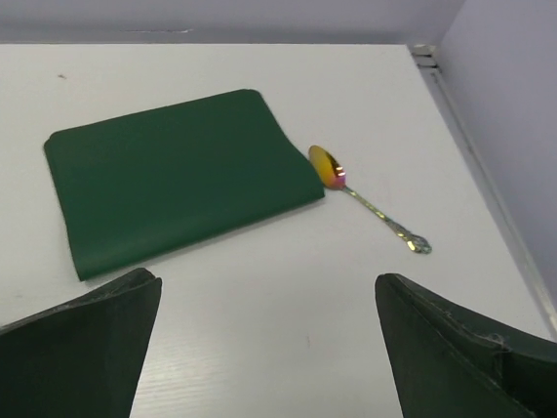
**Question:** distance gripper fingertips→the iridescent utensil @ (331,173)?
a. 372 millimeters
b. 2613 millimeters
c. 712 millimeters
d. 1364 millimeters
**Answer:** a.

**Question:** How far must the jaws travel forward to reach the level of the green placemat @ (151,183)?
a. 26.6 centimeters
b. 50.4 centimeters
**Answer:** a.

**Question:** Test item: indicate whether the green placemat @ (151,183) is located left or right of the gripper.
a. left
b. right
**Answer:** a.

